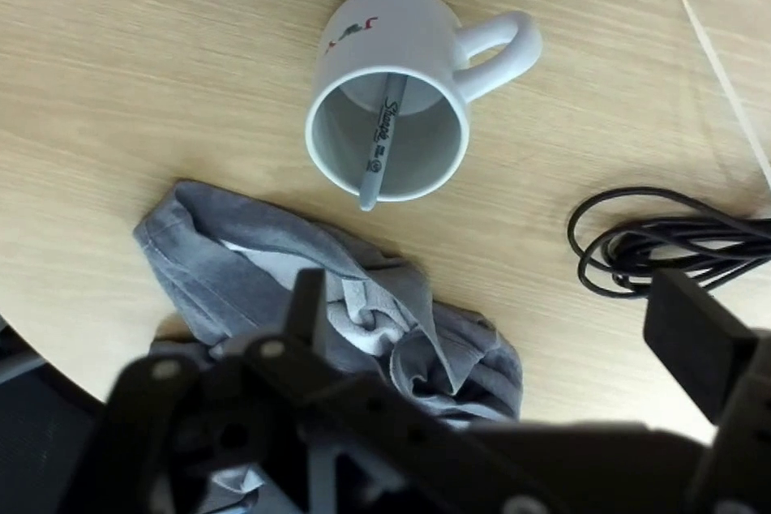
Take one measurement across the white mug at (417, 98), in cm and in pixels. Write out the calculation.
Physical size: about 12.4 cm
Opposite edges: (394, 201), (441, 0)
Apparent size = sqrt((441 - 394)^2 + (201 - 0)^2) = 206 px
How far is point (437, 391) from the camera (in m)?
0.545
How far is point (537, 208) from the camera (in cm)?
47.8
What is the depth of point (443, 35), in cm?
33.3
